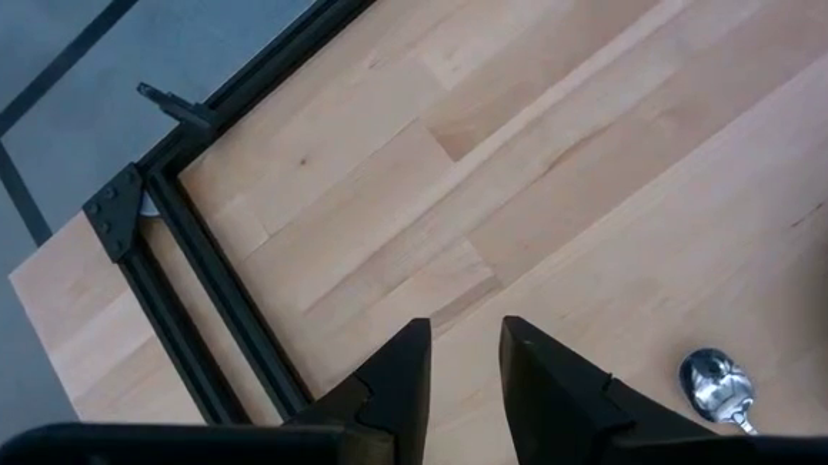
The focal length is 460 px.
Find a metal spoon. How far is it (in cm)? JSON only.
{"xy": [717, 385], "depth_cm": 27.9}
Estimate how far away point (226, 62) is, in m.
1.385
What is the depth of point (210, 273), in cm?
36.2
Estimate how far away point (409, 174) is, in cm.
35.0
